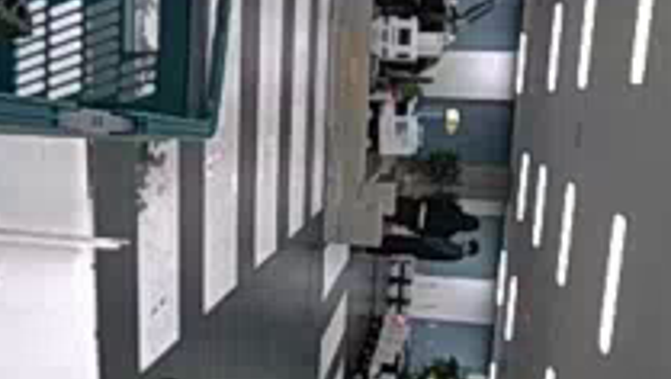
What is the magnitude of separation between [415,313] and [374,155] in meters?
4.624

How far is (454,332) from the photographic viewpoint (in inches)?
499.04

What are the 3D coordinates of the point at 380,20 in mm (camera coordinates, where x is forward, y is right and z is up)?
(8916, 543, 2098)

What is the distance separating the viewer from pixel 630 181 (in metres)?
6.089

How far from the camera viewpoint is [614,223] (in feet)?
21.278

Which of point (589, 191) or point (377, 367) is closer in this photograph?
point (589, 191)

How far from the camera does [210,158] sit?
10.678 feet

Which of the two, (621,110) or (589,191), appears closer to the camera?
(621,110)

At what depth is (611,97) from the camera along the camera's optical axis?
702.4 centimetres

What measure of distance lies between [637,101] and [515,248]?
230.76 inches

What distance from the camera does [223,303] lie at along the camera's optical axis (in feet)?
11.675

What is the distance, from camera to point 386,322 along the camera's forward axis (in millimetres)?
12324

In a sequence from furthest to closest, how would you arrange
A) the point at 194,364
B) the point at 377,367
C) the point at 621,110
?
the point at 377,367
the point at 621,110
the point at 194,364

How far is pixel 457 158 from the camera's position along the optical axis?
12.737m

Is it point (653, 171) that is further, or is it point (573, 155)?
point (573, 155)

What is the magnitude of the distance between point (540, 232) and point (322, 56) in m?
5.906

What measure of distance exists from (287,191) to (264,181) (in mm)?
666

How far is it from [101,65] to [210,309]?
3.013 metres

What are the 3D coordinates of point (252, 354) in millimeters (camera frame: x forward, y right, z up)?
(4212, -517, -1020)

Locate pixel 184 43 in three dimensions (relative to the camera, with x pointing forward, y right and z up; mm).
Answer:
(447, -97, 93)

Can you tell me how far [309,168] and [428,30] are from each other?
4580mm

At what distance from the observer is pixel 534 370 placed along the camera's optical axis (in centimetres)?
955.1

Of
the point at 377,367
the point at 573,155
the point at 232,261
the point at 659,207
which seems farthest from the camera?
the point at 377,367
